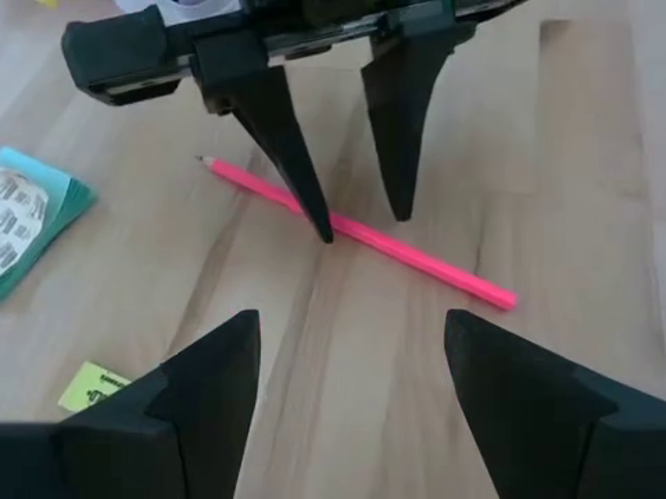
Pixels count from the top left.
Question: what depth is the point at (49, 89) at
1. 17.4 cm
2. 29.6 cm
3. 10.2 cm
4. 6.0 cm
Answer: 2. 29.6 cm

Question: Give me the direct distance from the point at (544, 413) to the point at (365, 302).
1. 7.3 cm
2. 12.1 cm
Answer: 2. 12.1 cm

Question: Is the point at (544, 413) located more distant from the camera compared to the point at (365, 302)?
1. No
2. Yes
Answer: 1. No

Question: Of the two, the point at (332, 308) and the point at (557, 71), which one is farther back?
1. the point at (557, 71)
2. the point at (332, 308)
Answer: 1. the point at (557, 71)

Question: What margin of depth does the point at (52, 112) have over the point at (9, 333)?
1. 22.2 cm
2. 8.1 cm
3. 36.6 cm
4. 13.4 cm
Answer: 2. 8.1 cm

